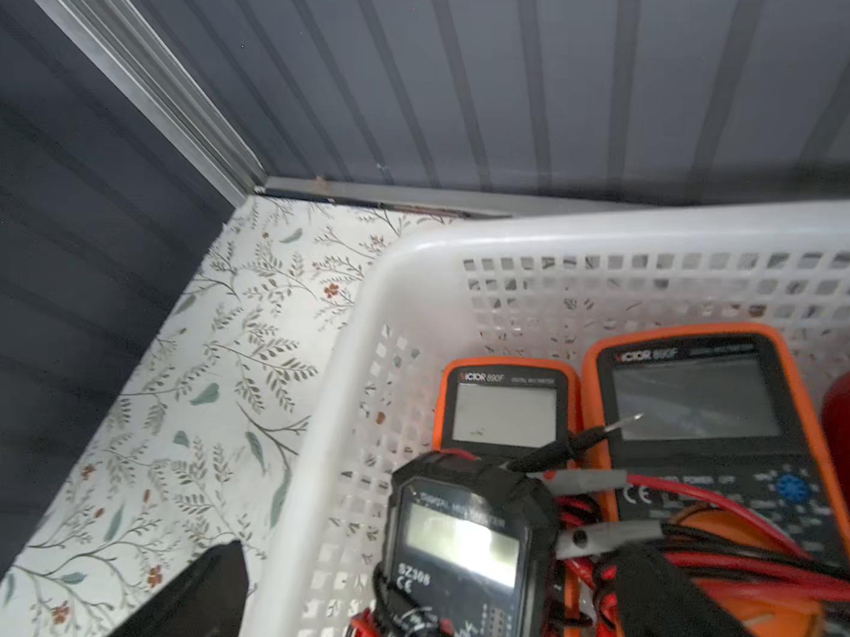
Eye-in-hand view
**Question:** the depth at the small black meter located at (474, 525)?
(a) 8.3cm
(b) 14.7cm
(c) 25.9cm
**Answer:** b

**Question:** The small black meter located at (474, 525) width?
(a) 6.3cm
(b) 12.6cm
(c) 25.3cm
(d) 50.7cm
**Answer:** a

